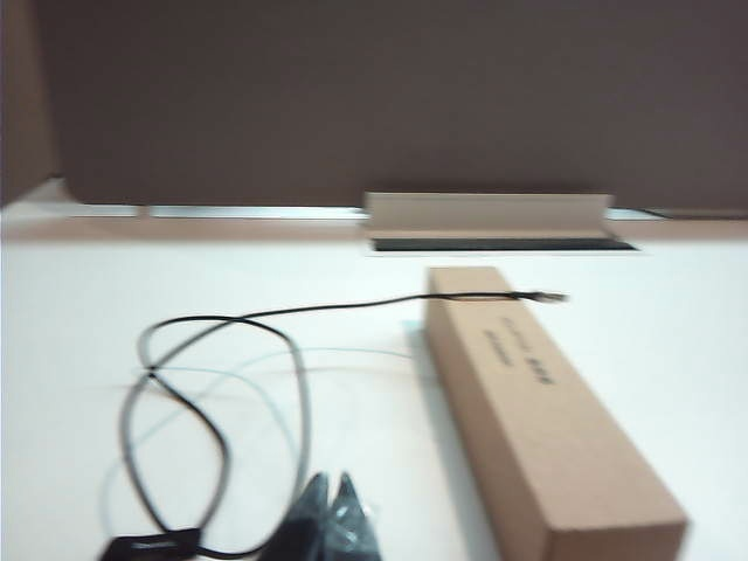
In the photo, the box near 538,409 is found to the right of the gripper.
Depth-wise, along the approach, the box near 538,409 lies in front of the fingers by 16.3cm.
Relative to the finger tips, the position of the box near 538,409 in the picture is higher.
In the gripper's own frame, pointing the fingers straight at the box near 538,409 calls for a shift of 9.4cm to the right and 12.9cm down.
